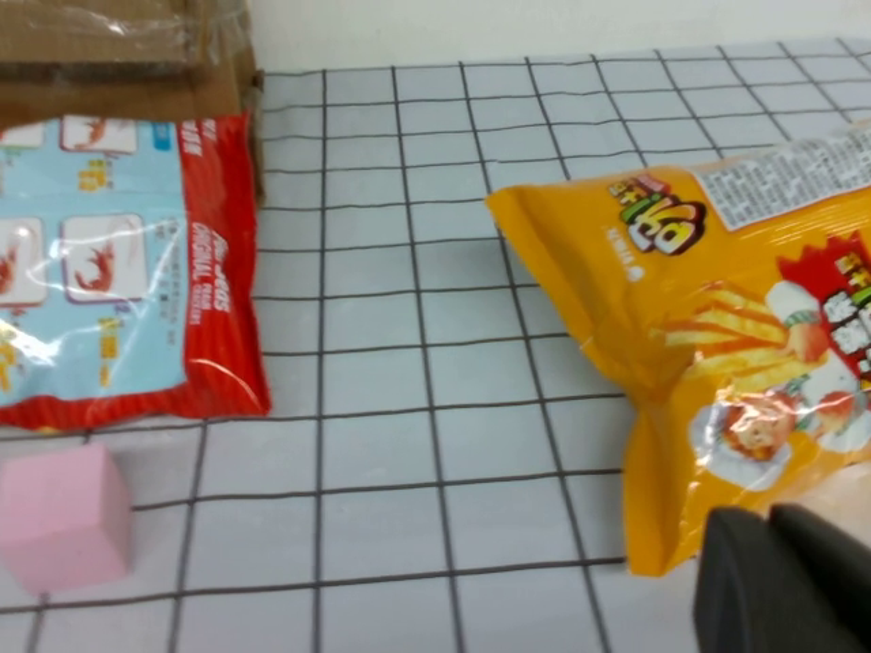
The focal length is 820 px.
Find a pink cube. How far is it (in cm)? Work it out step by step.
Location: (64, 499)
Endpoints: (51, 453), (76, 587)
Size in the image = sqrt((76 - 51)**2 + (587 - 453)**2) = 136 px
Physical size ~ 4.9 cm
Depth = focal length * physical size / size in the image = 820 * 4.9 / 136 = 29.5 cm
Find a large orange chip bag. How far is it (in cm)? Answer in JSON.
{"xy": [709, 285], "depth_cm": 30.6}
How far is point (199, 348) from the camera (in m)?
0.332
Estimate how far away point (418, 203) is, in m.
0.477
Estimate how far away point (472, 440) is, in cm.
35.2
